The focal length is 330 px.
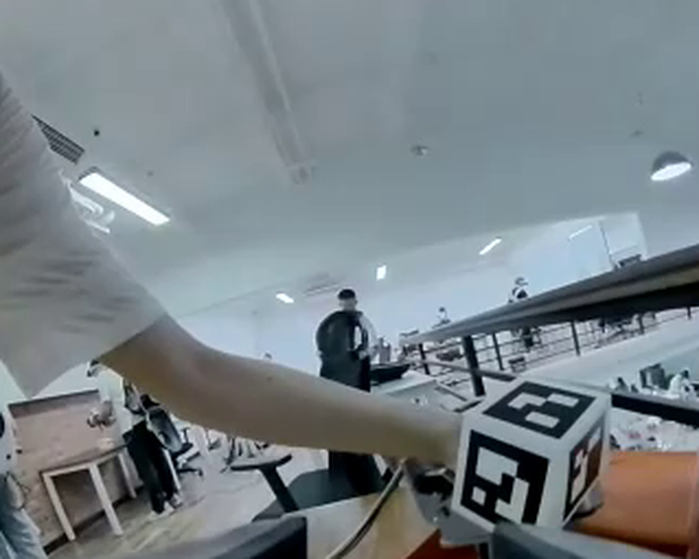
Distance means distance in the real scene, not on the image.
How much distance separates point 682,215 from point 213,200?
6.68m

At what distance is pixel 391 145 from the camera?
3909mm

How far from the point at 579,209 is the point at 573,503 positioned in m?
4.95

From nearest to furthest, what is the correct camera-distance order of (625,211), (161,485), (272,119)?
(161,485), (272,119), (625,211)

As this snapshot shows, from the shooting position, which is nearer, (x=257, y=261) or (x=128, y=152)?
(x=128, y=152)

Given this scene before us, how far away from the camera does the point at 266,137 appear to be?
10.535 feet

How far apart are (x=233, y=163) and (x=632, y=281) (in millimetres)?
3652

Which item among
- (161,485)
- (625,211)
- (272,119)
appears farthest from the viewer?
(625,211)

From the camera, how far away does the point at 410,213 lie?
4.02 m

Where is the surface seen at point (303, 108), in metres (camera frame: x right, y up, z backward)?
(-0.436, 1.552, -3.006)

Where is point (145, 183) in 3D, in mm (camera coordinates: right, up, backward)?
(-2015, 1023, -3184)

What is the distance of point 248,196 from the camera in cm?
404.5

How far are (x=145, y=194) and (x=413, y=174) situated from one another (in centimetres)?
291.4

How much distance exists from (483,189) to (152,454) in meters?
4.46

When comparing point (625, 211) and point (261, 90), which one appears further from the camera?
point (625, 211)

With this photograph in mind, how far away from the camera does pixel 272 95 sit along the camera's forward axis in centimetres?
272.5

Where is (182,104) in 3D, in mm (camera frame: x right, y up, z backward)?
(-1319, 1420, -2522)

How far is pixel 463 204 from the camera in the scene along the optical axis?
3.99 metres

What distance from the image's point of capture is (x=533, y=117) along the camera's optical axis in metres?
3.53

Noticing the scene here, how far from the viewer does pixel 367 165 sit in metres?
3.96

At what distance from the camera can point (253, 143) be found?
3.25 metres

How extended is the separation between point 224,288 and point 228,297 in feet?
0.39
